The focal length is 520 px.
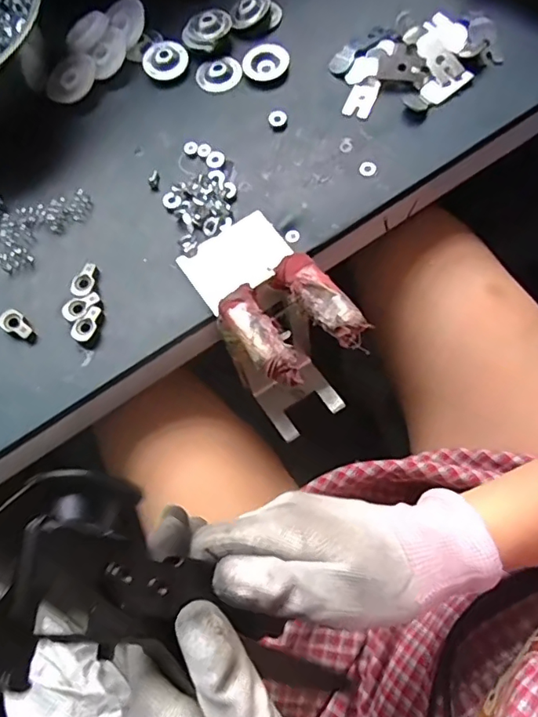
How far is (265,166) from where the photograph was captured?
43.1cm

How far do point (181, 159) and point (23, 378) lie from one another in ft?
0.716

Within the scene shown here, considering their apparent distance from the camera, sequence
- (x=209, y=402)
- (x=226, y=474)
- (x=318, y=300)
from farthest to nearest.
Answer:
(x=209, y=402)
(x=226, y=474)
(x=318, y=300)

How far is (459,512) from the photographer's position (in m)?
0.251

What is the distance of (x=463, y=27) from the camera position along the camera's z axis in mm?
458

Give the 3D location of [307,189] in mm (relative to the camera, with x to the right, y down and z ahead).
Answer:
(29, -130, 418)

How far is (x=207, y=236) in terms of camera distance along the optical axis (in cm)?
40.4

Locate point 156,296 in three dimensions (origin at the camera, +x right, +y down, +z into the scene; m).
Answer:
(-0.085, -0.045, 0.389)

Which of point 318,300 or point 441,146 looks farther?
point 441,146

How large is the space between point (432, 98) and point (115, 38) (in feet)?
0.919

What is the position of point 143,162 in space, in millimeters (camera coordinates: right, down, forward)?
(-106, -161, 442)

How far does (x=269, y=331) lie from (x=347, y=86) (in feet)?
0.814

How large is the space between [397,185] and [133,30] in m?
0.281

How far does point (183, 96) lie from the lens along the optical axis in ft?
1.529

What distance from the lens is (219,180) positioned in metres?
0.420

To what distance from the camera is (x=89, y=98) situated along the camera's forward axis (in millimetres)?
478

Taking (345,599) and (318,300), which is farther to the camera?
(318,300)

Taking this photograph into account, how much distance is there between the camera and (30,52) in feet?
1.471

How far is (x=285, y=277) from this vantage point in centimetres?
35.6

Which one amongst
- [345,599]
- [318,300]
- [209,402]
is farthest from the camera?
[209,402]

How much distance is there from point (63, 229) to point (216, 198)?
0.128 meters

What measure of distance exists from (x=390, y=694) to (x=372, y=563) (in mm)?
166

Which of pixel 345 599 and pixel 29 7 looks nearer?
pixel 345 599
